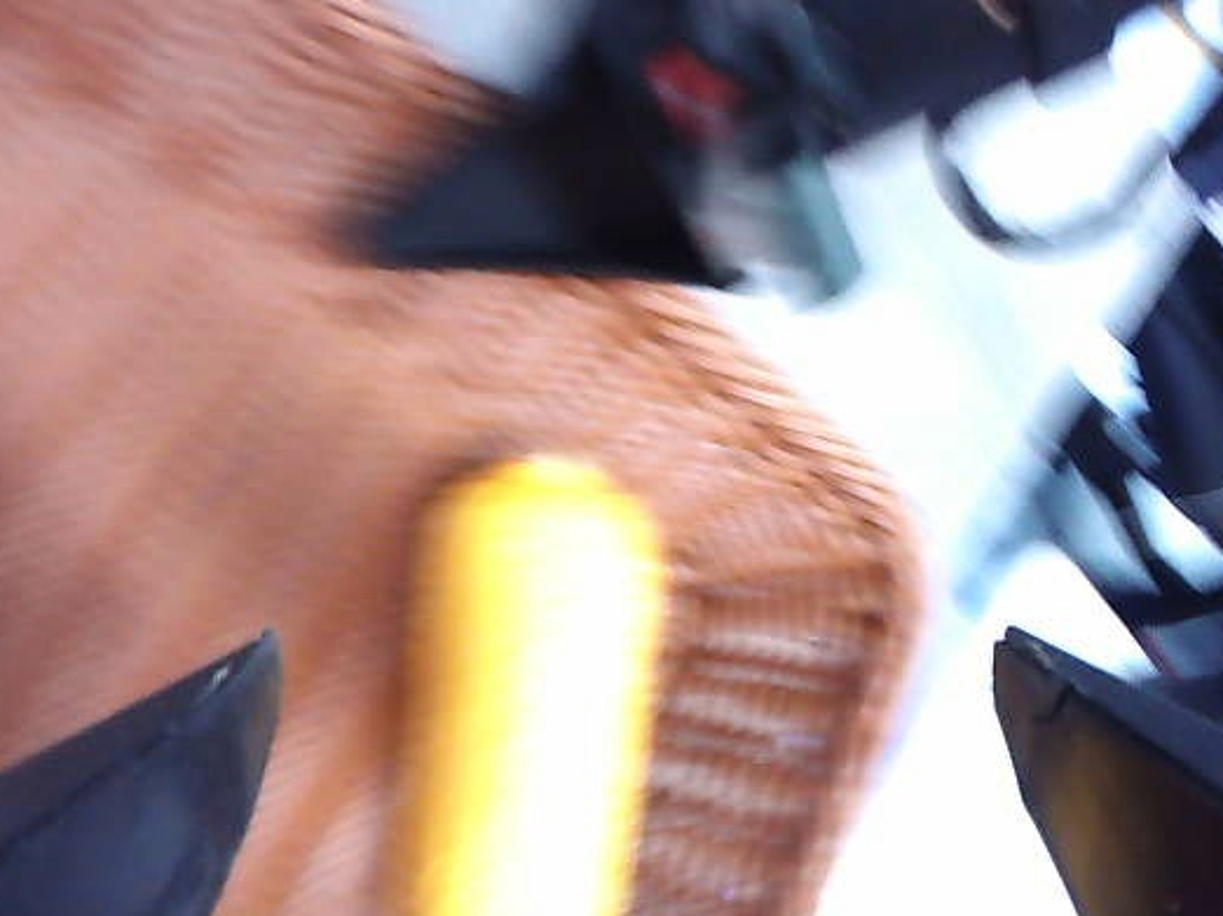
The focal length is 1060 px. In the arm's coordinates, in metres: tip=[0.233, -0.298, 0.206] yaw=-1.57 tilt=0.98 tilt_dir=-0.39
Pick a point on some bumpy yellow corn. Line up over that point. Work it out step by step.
Bumpy yellow corn: pixel (540, 589)
Where the gripper would land: (303, 863)
Offset right in the picture ≈ 0.033 m
Offset up in the picture ≈ 0.055 m
Picture right, in the arm's axes = (cos(yaw), sin(yaw)) = (cos(-1.57), sin(-1.57)) = (0.001, -1.000)
Picture up, in the arm's axes = (-sin(yaw), cos(yaw)) = (1.000, 0.001)
Move = offset right × picture right + offset up × picture up = 0.033 × (0.001, -1.000) + 0.055 × (1.000, 0.001) = (0.055, -0.033) m
Goal = tip + move = (0.233, -0.298) + (0.055, -0.033) = (0.288, -0.331) m
Length of the move = √(0.055² + (-0.033)²) = 0.064 m
Lined up before moving (within 0.02 m)? 0.064 ≥ 0.02, so no
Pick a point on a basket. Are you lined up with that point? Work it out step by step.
Basket: pixel (169, 425)
Where the gripper would land: (303, 863)
Offset right in the picture ≈ -0.054 m
Offset up in the picture ≈ 0.090 m
Picture right, in the arm's axes = (cos(yaw), sin(yaw)) = (cos(-1.57), sin(-1.57)) = (0.001, -1.000)
Picture up, in the arm's axes = (-sin(yaw), cos(yaw)) = (1.000, 0.001)
Move = offset right × picture right + offset up × picture up = -0.054 × (0.001, -1.000) + 0.090 × (1.000, 0.001) = (0.090, 0.054) m
Goal = tip + move = (0.233, -0.298) + (0.090, 0.054) = (0.323, -0.244) m
Length of the move = √(0.090² + 0.054²) = 0.105 m
Lined up (within 0.02 m)? 0.105 ≥ 0.02, so no
